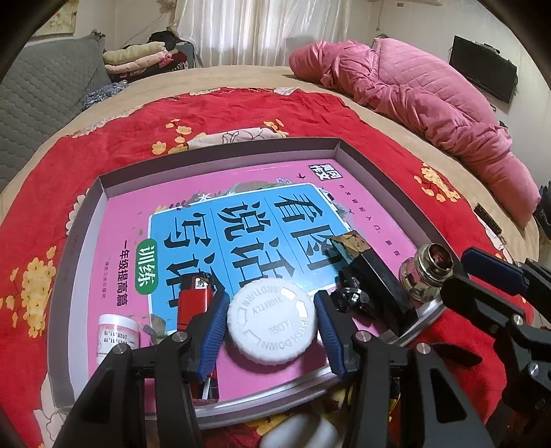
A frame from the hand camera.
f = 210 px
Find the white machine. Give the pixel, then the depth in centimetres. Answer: I can't answer that: there isn't a white machine in the photo.
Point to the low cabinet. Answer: I can't answer that: there isn't a low cabinet in the photo.
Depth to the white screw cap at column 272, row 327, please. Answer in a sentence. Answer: It's roughly 9.7 centimeters from the lens.
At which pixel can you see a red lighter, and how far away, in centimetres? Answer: column 195, row 303, 11.5 centimeters
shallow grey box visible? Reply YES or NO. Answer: YES
